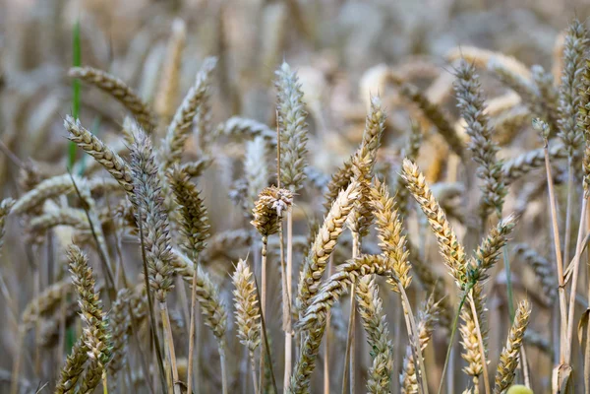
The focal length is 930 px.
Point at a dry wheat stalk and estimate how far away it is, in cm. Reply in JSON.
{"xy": [152, 215], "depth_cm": 48.8}
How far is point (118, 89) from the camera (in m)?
0.649
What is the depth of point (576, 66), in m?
0.558
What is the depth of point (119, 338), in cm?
57.6
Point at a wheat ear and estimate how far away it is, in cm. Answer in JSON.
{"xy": [437, 223], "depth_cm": 49.6}
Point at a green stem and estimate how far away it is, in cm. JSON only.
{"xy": [74, 88], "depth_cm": 69.1}
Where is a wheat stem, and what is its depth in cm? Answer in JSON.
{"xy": [558, 257], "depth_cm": 51.0}
